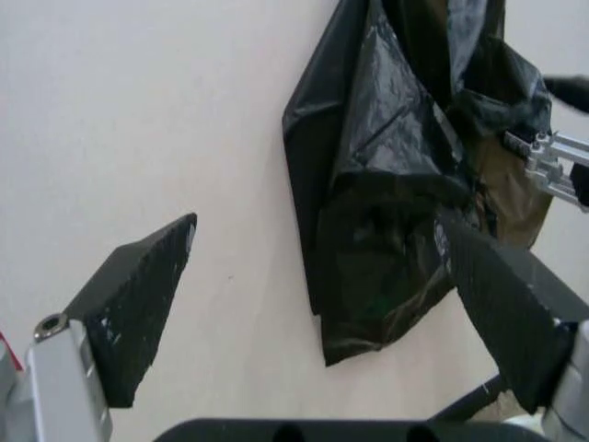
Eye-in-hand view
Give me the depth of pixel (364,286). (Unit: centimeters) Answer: 44.1 cm.
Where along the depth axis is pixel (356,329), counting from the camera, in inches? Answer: 18.5 in.
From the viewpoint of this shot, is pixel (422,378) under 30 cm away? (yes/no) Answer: No.
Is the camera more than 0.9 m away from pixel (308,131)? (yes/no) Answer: No.
